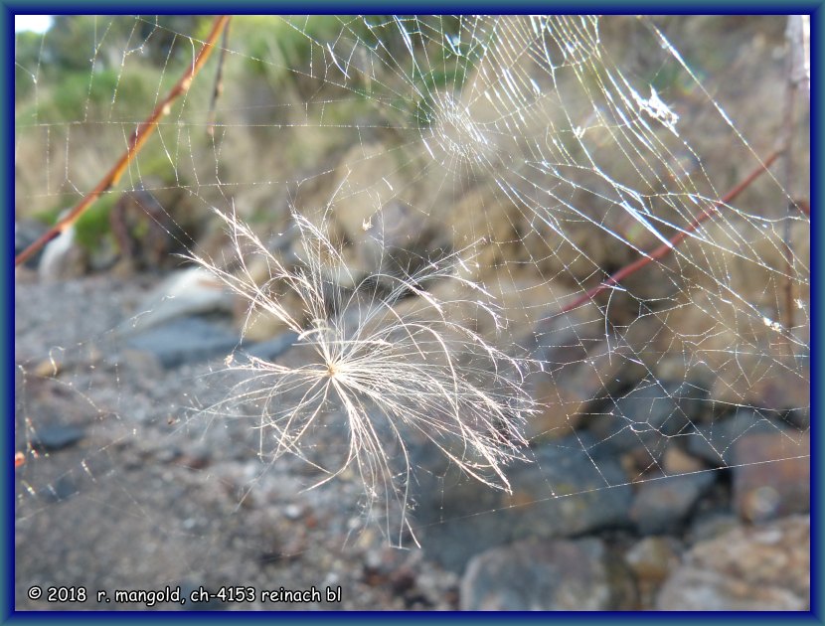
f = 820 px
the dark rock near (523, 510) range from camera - 68.1 cm
